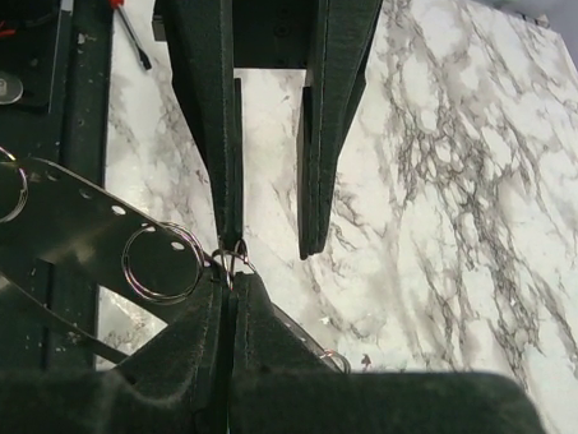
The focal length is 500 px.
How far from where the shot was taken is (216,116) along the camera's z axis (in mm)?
137

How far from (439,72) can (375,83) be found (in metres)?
0.117

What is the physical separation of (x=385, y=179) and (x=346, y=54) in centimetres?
38.0

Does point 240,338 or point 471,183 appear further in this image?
point 471,183

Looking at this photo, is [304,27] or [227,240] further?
[304,27]

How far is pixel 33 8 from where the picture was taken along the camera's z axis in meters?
0.372

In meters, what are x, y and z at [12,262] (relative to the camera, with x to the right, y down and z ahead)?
(-0.182, 0.030, 0.317)

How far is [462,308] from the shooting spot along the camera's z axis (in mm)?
478

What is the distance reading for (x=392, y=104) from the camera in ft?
1.845

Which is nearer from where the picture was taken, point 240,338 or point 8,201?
point 240,338

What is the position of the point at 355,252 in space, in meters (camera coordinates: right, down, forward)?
(0.058, 0.031, 0.449)

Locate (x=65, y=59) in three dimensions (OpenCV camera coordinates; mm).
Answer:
(-183, -129, 398)

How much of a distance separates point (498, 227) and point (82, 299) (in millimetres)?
431

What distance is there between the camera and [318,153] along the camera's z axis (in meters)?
0.140

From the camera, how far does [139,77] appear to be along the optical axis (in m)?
0.422

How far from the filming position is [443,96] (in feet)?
2.008

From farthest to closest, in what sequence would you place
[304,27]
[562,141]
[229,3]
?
[562,141], [304,27], [229,3]

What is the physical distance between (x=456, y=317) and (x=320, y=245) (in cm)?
36.2

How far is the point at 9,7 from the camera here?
363 mm

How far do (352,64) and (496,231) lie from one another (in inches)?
18.35

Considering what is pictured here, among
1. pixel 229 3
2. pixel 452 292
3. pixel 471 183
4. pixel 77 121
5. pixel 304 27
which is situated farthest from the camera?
pixel 471 183

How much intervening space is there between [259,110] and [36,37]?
19.8 centimetres

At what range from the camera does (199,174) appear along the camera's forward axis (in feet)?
1.342
